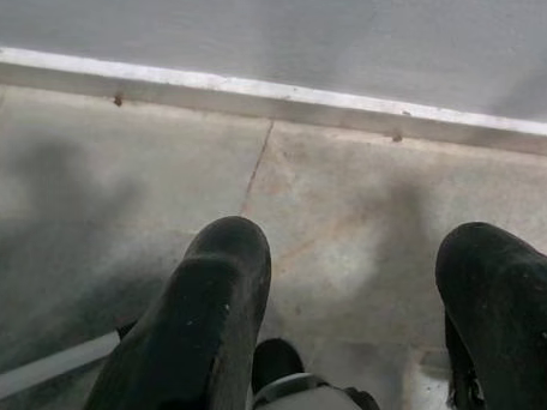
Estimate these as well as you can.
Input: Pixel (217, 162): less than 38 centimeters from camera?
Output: No.
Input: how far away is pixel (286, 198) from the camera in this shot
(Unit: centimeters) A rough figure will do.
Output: Around 68 centimeters.
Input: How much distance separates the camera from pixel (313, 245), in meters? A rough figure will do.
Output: Around 0.67 meters.
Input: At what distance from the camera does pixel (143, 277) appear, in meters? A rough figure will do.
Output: Around 0.64 meters.
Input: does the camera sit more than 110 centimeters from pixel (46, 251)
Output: No.
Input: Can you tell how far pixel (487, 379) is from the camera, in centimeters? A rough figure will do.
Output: Around 8 centimeters.
